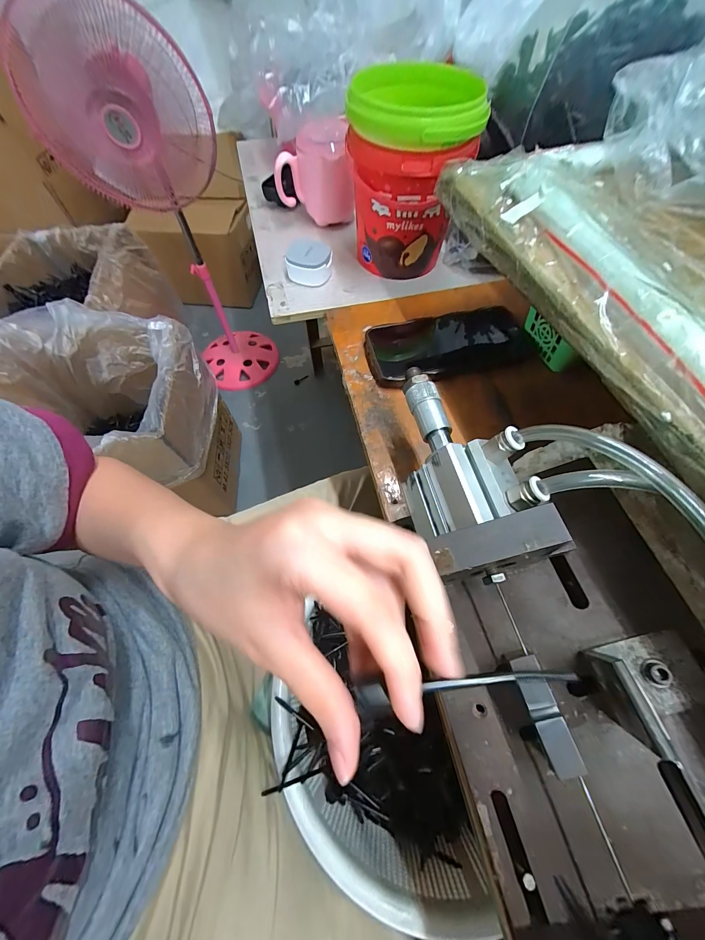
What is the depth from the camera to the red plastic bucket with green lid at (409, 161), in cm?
37.1
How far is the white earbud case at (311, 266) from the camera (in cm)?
41.5
